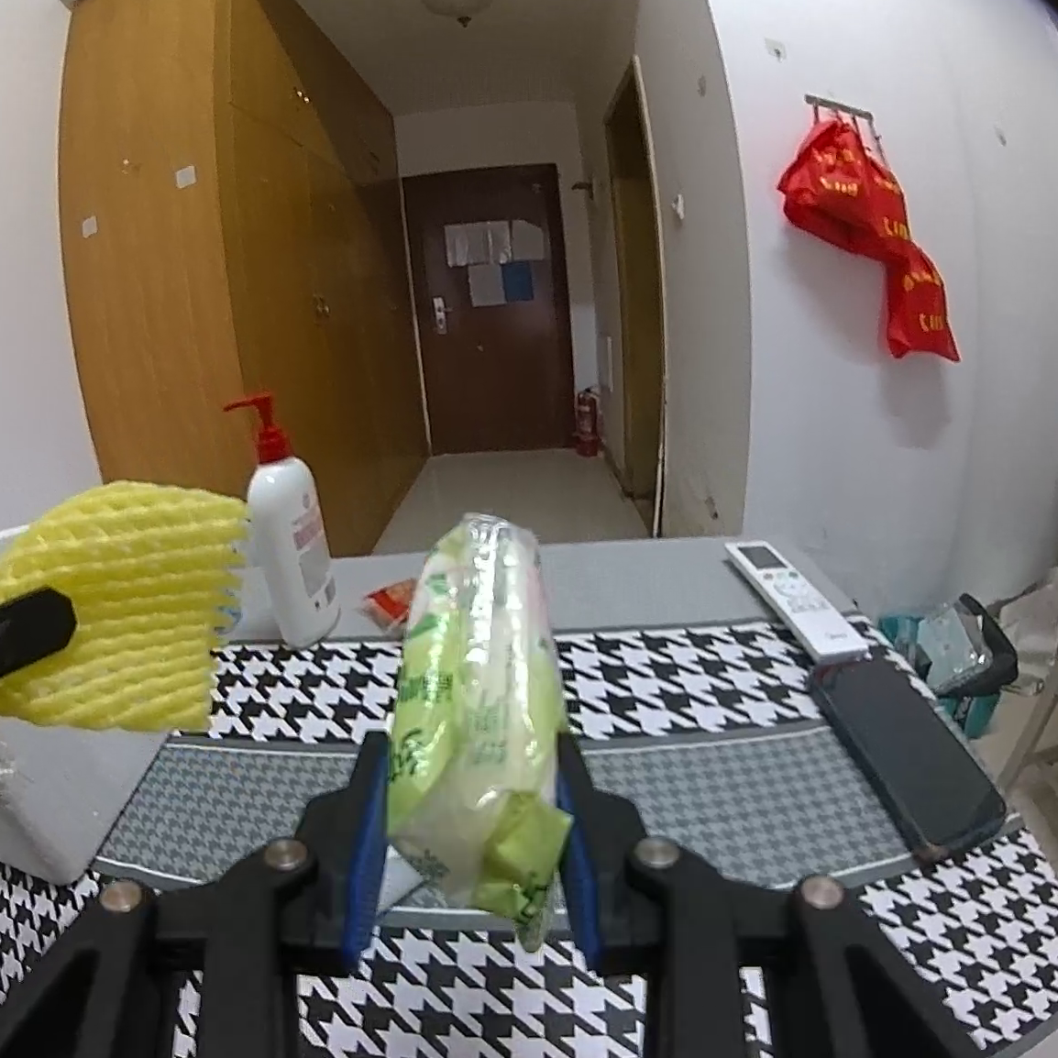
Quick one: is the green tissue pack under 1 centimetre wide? no
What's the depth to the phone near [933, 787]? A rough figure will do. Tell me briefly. The depth is 22 centimetres.
